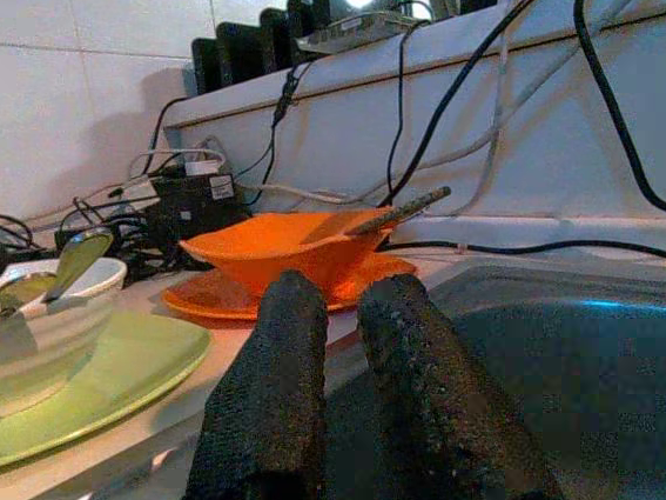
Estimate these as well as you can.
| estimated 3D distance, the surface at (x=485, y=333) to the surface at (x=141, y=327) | 25.6 centimetres |
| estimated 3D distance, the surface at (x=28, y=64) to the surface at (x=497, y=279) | 72.9 centimetres |
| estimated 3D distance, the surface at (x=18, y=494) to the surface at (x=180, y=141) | 74.0 centimetres |
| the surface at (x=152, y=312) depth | 41.9 centimetres |
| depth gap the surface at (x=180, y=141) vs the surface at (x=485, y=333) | 49.8 centimetres |
